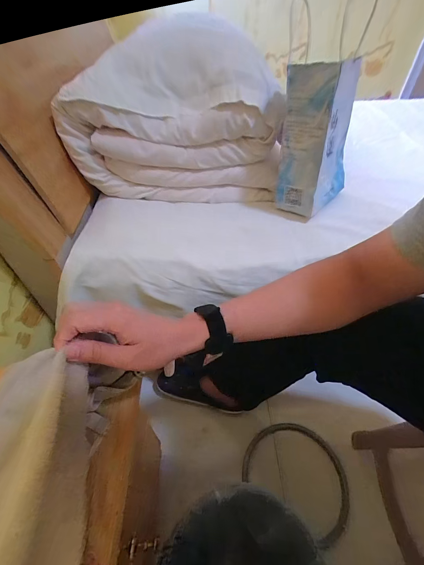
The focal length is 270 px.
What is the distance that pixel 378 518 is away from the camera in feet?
2.08

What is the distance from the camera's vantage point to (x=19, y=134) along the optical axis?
475mm

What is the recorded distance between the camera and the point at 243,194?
68.0cm

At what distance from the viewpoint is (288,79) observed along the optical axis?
53.0 cm

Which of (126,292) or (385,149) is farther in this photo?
(385,149)

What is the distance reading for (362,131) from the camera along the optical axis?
3.543 ft

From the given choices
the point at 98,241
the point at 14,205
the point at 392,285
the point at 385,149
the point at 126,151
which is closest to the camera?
the point at 392,285

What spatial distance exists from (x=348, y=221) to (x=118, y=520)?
2.163ft

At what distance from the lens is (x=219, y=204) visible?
0.67m

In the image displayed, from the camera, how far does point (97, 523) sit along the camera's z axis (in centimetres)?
26.6

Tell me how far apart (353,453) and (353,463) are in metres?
0.02

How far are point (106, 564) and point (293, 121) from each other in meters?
0.69

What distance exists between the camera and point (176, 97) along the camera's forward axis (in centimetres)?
58.1

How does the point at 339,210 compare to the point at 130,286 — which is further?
the point at 339,210

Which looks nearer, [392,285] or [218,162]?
[392,285]

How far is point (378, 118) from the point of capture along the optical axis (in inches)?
45.25

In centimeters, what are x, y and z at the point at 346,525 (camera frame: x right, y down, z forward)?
(31.6, 57.3, 63.1)

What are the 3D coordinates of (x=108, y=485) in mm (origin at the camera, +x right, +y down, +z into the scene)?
(-112, 221, 293)

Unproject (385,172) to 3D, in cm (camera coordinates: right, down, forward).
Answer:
(65.4, -41.2, 100.7)

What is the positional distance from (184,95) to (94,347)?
1.881 ft

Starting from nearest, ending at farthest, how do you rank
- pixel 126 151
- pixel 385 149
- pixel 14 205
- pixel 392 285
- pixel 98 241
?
1. pixel 392 285
2. pixel 14 205
3. pixel 98 241
4. pixel 126 151
5. pixel 385 149

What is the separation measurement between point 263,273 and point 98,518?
0.45 metres

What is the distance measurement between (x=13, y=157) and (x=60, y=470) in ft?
1.61
